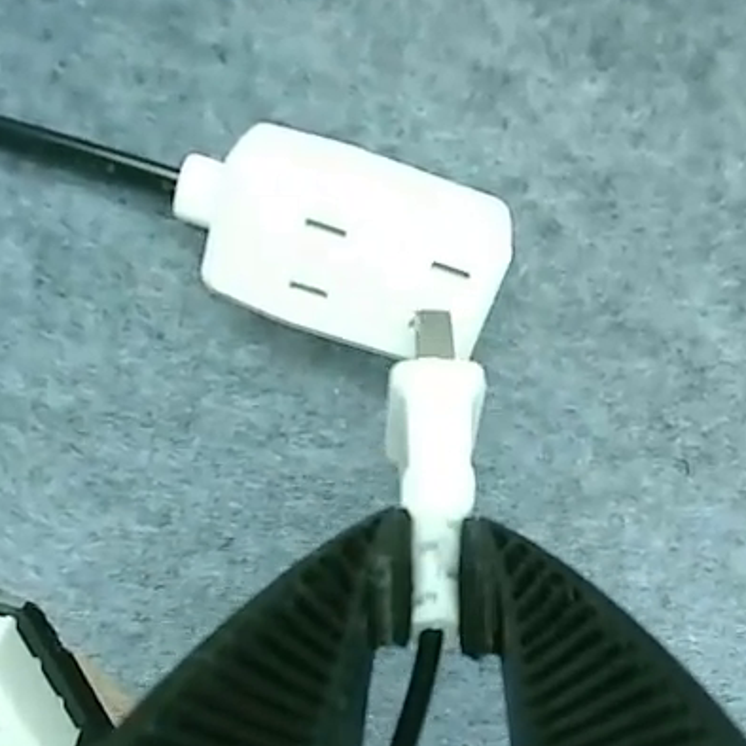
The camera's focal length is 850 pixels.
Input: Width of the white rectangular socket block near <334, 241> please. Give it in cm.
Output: 3.2 cm
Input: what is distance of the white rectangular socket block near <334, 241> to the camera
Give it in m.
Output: 0.139 m
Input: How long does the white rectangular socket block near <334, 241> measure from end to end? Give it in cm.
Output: 5.5 cm
